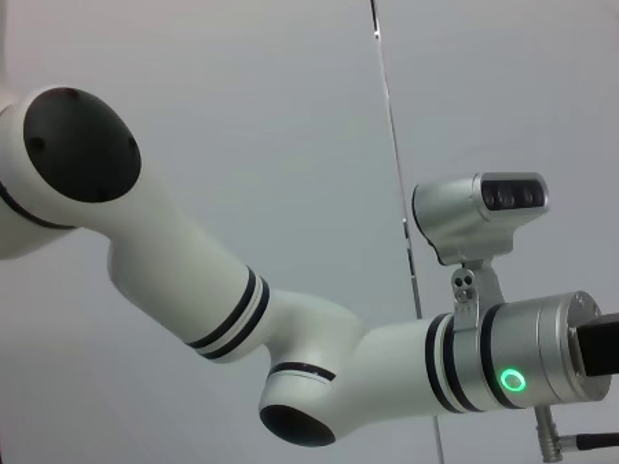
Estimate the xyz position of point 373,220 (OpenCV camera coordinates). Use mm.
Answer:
(66, -11, 857)

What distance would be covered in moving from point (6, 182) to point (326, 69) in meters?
0.45

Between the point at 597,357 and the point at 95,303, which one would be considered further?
the point at 95,303

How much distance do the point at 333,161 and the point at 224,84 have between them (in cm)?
13.4

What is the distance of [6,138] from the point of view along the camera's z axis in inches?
18.43

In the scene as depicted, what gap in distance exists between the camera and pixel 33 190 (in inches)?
18.40

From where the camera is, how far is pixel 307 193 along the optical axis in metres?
0.86

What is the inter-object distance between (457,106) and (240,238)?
26.0cm

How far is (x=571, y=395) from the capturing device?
48.6 centimetres

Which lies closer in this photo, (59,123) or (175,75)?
(59,123)

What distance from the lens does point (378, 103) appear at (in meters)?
0.85

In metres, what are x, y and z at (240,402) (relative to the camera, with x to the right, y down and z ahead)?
(-0.071, 0.175, 0.853)

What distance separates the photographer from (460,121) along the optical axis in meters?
0.85

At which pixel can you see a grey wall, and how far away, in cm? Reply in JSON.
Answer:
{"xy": [596, 77], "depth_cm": 84.6}

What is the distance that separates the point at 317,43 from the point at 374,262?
0.753 ft

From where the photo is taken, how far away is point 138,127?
33.83 inches

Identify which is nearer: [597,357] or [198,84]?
[597,357]

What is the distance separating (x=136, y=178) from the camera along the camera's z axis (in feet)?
1.62
